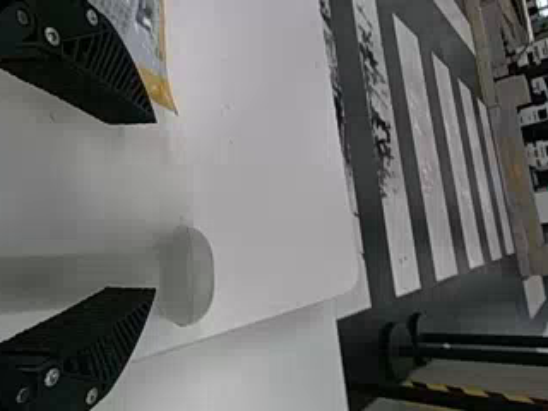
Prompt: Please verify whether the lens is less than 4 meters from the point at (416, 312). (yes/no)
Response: Yes.

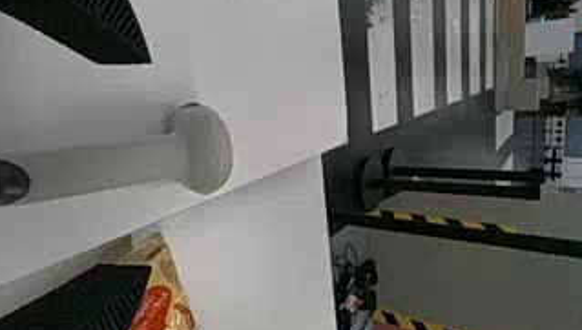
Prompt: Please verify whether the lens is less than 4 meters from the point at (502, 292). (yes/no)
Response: Yes.

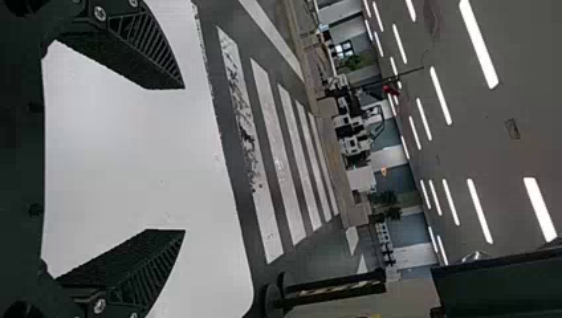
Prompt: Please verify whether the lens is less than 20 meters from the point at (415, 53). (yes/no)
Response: Yes.

